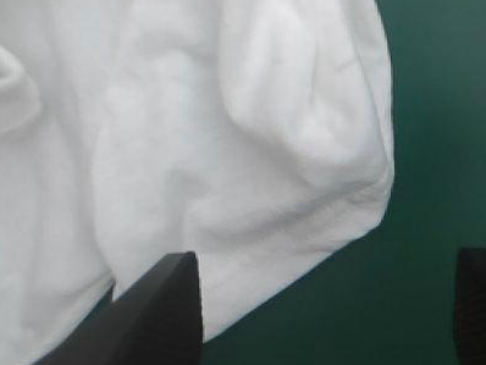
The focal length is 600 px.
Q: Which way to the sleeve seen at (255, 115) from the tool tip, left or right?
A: left
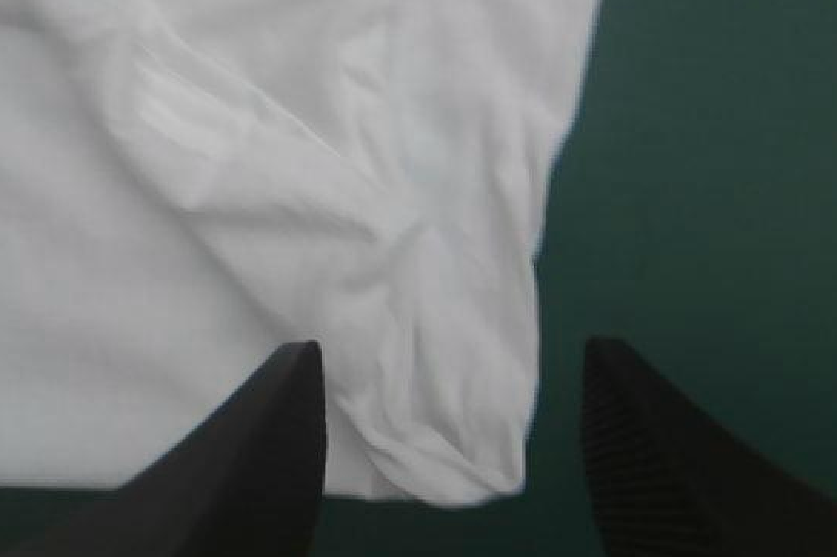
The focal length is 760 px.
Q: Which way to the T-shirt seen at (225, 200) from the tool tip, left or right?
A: left
